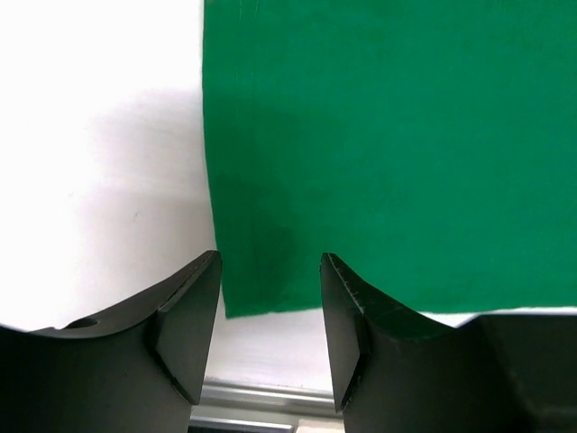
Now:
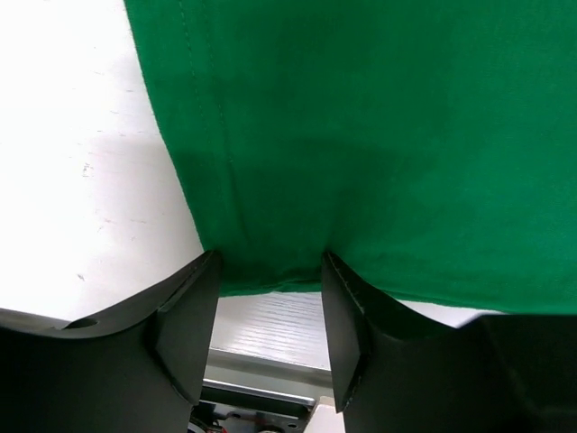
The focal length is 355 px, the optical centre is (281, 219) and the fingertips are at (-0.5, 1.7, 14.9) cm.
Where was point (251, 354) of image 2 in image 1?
[244, 380]
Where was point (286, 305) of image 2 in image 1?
[280, 328]
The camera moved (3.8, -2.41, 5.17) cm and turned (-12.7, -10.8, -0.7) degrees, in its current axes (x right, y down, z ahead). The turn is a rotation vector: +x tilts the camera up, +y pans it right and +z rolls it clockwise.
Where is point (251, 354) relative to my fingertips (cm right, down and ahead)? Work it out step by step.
In image 1: (244, 380)
Lens distortion: small
Corrected for the turn = (244, 380) rotated by (12.7, 10.8, 0.7) degrees = (310, 292)
Shift in y = 292 - 354 = -62 px
Pixels from centre = 292 - 219 = 73 px
Depth = (focal length · move down - pixels from centre · move ahead) / shift = (355 · (-2.41) - 73 · 5.17) / (-62) = (-855.55 - 377.41) / (-62) = -1232.96 / (-62) = 19.9 cm
Right of the camera = (x - centre x) · depth / focal length = (251 - 281) · 19.9 / 355 = -1.7 cm
Down from the camera = (y - centre y) · depth / focal length = (354 - 219) · 19.9 / 355 = 7.6 cm
From the fingertips = (right, down, depth) - fingertips = (-1.7, 7.6, 19.9) - (-0.5, 1.7, 14.9) = (-1.2, 5.9, 5.0) cm
Between the fingers? no
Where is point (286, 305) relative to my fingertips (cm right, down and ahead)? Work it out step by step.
In image 1: (280, 328)
Lens distortion: small
Corrected for the turn = (280, 328) rotated by (12.7, 10.8, 0.7) degrees = (346, 247)
Shift in x = 346 - 286 = 60 px
Pixels from centre = 346 - 281 = 65 px
Depth = (focal length · move right - pixels from centre · move ahead) / shift = (355 · 3.8 - 65 · 5.17) / 60 = (1349 - 336.05) / 60 = 1012.95 / 60 = 16.9 cm
Right of the camera = (x - centre x) · depth / focal length = (286 - 281) · 16.9 / 355 = 0.2 cm
Down from the camera = (y - centre y) · depth / focal length = (305 - 219) · 16.9 / 355 = 4.1 cm
From the fingertips = (right, down, depth) - fingertips = (0.2, 4.1, 16.9) - (-0.5, 1.7, 14.9) = (0.7, 2.4, 2.0) cm
Between the fingers? no
